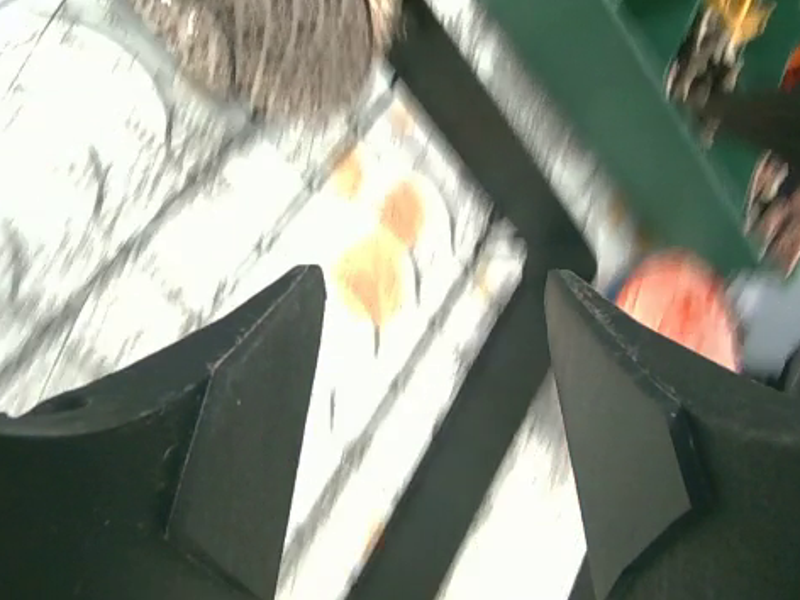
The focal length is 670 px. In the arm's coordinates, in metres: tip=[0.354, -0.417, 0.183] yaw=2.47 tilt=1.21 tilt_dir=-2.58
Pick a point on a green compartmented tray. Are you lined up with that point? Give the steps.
Green compartmented tray: pixel (594, 43)
Going straight down, the gripper lands at: (172, 307)
Offset right in the picture ≈ 0.198 m
Offset up in the picture ≈ 0.153 m
Picture right, in the arm's axes = (cos(yaw), sin(yaw)) = (cos(2.47), sin(2.47)) = (-0.783, 0.622)
Picture up, in the arm's axes = (-sin(yaw), cos(yaw)) = (-0.622, -0.783)
Move = offset right * picture right + offset up * picture up = 0.198 * (-0.783, 0.622) + 0.153 * (-0.622, -0.783) = (-0.250, 0.003) m
New position = tip + move = (0.354, -0.417) + (-0.250, 0.003) = (0.104, -0.414) m
Distance to move = sqrt((-0.250)^2 + 0.003^2) = 0.250 m
Lined up (within 0.02 m)? 0.250 >= 0.02, so no
